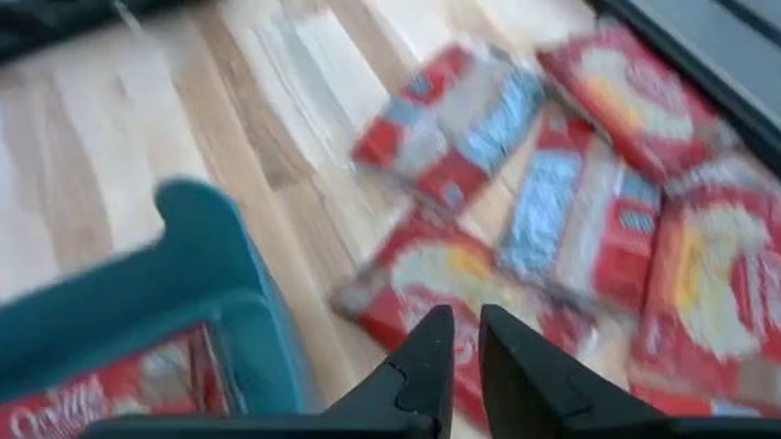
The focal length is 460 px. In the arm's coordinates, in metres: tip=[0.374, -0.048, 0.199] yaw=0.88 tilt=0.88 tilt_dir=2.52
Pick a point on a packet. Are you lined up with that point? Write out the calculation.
Packet: at (575, 247)
Where the gripper would land if lowered straight down: (468, 437)
Offset right in the picture ≈ 0.080 m
Offset up in the picture ≈ 0.120 m
Picture right, in the arm's axes = (cos(yaw), sin(yaw)) = (cos(0.88), sin(0.88)) = (0.637, 0.771)
Picture up, in the arm's axes = (-sin(yaw), cos(yaw)) = (-0.771, 0.637)
Move = offset right × picture right + offset up × picture up = 0.080 × (0.637, 0.771) + 0.120 × (-0.771, 0.637) = (-0.042, 0.138) m
New position = tip + move = (0.374, -0.048) + (-0.042, 0.138) = (0.332, 0.090) m
Length of the move = √((-0.042)² + 0.138²) = 0.144 m
Lined up (within 0.02 m)? 0.144 ≥ 0.02, so no
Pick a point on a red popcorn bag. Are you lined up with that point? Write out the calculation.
Red popcorn bag: at (444, 133)
Where the gripper would land if lowered straight down: (468, 437)
Offset right in the picture ≈ -0.009 m
Offset up in the picture ≈ 0.240 m
Picture right, in the arm's axes = (cos(yaw), sin(yaw)) = (cos(0.88), sin(0.88)) = (0.637, 0.771)
Picture up, in the arm's axes = (-sin(yaw), cos(yaw)) = (-0.771, 0.637)
Move = offset right × picture right + offset up × picture up = -0.009 × (0.637, 0.771) + 0.240 × (-0.771, 0.637) = (-0.191, 0.146) m
New position = tip + move = (0.374, -0.048) + (-0.191, 0.146) = (0.183, 0.098) m
Length of the move = √((-0.191)² + 0.146²) = 0.240 m
Lined up (within 0.02 m)? 0.240 ≥ 0.02, so no
